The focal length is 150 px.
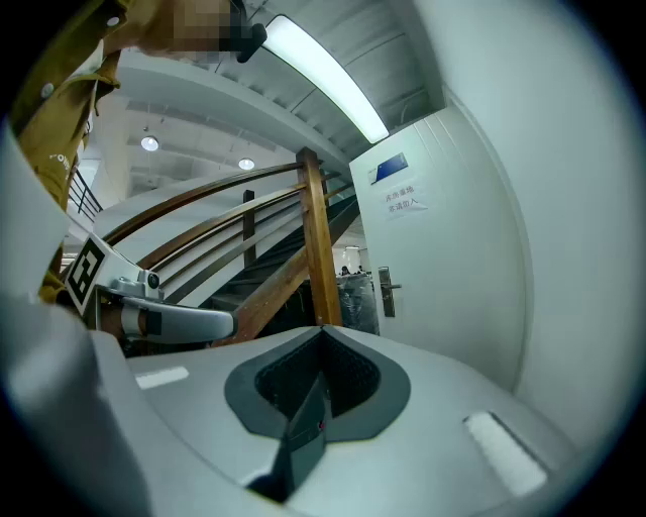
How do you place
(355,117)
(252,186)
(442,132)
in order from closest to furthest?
(442,132) < (355,117) < (252,186)

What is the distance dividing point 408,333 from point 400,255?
49.3 centimetres

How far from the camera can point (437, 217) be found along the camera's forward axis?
70.7 cm

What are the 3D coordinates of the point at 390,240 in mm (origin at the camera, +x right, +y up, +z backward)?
(421, 98, -924)

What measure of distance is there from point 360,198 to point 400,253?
497 millimetres

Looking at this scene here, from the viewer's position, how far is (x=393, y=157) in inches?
33.92

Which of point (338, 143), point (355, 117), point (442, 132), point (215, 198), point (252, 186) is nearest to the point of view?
point (442, 132)

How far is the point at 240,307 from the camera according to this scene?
2.584ft

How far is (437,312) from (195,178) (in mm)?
2972

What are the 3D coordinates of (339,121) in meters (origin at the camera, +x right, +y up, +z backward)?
(0.156, 1.347, -1.232)

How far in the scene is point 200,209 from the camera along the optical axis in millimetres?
1733

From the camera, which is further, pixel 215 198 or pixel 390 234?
pixel 215 198

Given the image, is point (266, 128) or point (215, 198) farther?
point (215, 198)

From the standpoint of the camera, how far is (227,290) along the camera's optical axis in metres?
1.657

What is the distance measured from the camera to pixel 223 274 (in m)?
1.846

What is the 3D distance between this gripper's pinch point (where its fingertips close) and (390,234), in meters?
0.939

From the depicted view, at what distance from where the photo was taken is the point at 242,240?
84.74 inches

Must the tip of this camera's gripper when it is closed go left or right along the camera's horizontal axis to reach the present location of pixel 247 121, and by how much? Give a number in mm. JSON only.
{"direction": "left", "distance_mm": 604}

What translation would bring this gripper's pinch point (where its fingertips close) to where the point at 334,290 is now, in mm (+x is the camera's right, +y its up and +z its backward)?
(90, -215, -1070)

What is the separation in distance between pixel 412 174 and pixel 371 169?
30.5 centimetres

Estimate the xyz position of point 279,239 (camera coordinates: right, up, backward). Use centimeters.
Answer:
(-77.7, 28.4, -256.8)

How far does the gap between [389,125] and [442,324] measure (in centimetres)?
169.8

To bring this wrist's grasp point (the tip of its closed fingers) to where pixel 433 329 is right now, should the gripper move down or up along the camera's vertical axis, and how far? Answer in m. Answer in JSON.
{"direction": "down", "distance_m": 0.368}

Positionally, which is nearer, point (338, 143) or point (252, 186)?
point (338, 143)

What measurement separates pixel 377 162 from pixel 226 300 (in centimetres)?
161.7

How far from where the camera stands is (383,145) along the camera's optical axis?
90.5cm

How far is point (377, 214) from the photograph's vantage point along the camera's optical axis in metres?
0.983
